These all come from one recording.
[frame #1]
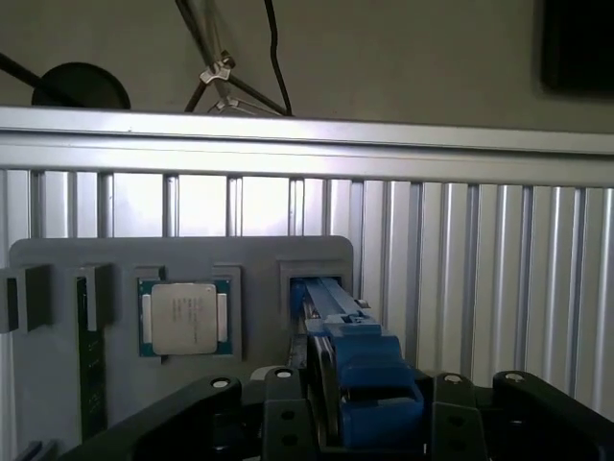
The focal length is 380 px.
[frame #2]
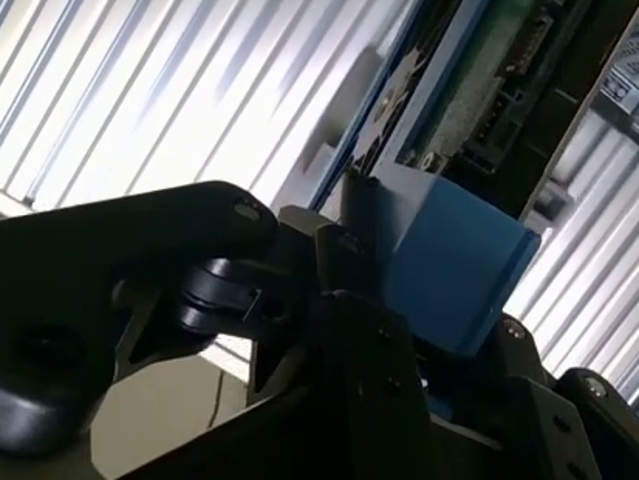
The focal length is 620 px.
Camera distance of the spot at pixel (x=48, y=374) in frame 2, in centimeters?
7.2 cm or so.
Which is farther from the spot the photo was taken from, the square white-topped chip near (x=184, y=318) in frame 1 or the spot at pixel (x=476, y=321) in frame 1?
The spot at pixel (x=476, y=321) in frame 1 is the farther one.
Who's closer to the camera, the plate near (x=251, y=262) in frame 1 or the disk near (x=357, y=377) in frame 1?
The disk is the nearer one.
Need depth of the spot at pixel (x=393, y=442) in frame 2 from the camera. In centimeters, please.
It's about 7.8 cm away.
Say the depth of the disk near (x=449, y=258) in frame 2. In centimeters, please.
Around 12.4 cm.
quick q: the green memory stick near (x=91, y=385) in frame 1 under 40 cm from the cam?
yep
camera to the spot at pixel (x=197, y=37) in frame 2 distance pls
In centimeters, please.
Somewhere near 47.9 cm.
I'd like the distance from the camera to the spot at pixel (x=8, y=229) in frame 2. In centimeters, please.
Roughly 8.9 cm.
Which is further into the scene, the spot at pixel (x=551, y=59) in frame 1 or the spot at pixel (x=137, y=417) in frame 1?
Farther: the spot at pixel (x=551, y=59) in frame 1
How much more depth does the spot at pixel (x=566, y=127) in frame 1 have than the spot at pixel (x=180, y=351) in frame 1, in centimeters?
It's 85.5 cm farther away.
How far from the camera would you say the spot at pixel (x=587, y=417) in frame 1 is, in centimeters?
8.9 cm.
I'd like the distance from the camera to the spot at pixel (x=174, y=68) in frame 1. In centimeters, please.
The camera is 99.0 cm from the spot at pixel (x=174, y=68) in frame 1.
